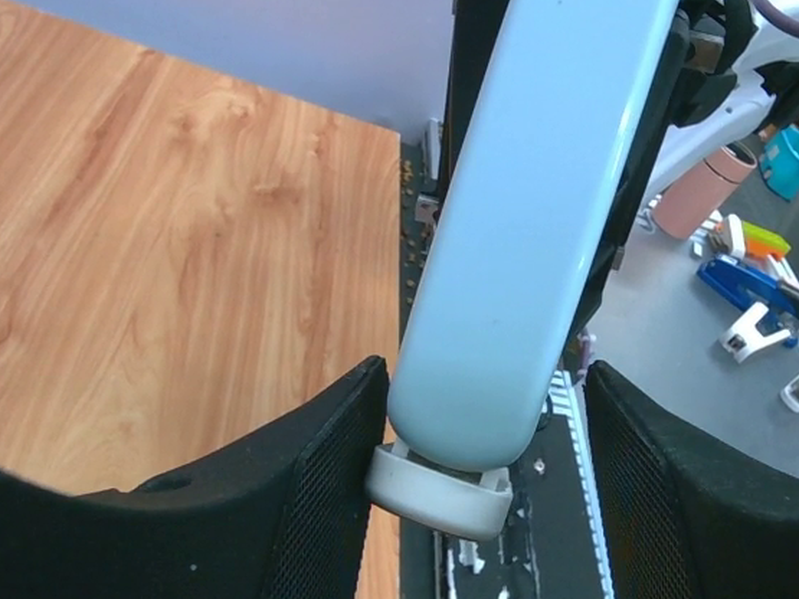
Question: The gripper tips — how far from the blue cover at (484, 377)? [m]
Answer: 0.040 m

